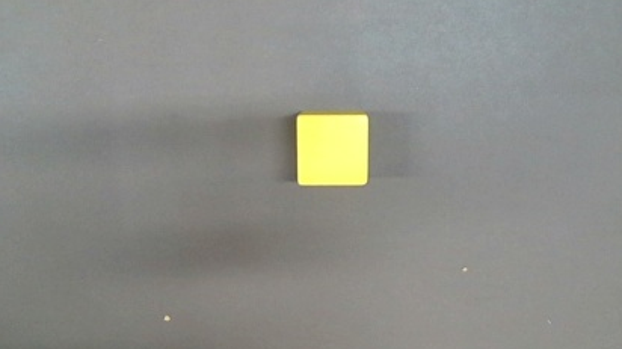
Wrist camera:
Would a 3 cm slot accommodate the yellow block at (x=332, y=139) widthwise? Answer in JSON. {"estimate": false}
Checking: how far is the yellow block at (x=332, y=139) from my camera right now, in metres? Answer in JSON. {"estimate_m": 0.40}
